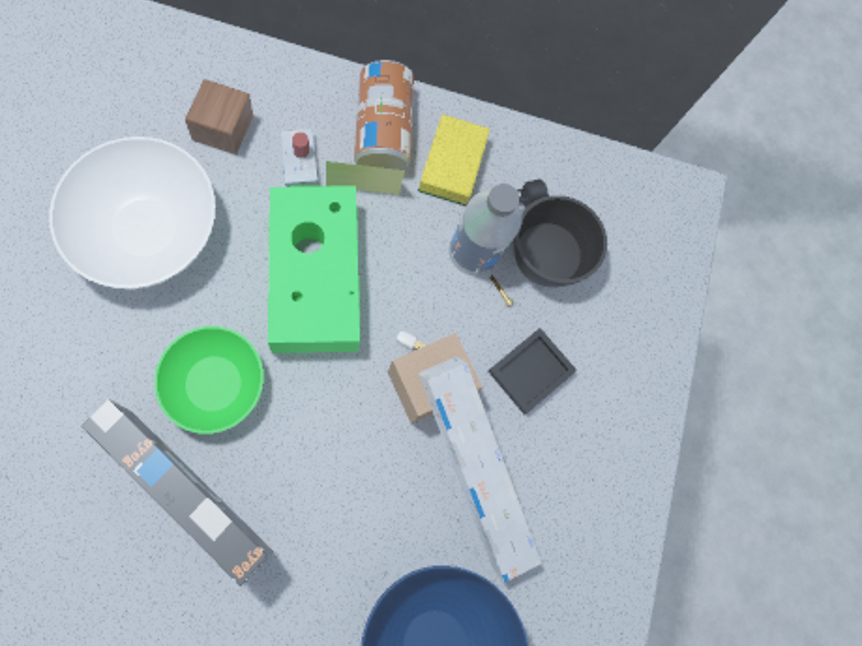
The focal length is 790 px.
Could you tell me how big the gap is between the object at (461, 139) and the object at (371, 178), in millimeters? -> 22
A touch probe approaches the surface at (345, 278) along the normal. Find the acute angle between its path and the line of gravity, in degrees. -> 0
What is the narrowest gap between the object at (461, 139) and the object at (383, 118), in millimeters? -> 18
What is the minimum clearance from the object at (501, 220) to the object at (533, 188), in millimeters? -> 42
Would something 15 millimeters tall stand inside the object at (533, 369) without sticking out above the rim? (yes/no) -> No.
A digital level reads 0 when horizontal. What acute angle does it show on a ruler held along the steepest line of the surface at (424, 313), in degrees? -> 0
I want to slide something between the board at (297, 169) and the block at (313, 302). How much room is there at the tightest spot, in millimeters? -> 20
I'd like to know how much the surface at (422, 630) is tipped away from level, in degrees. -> 0
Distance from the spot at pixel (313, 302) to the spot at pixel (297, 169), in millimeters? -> 177
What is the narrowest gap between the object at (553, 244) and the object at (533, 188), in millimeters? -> 10
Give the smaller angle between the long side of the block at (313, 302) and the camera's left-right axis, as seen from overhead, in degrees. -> 87
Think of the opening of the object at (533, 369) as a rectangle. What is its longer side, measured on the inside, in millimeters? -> 62
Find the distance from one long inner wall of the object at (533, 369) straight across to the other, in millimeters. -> 48
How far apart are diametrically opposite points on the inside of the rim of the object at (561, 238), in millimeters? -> 95
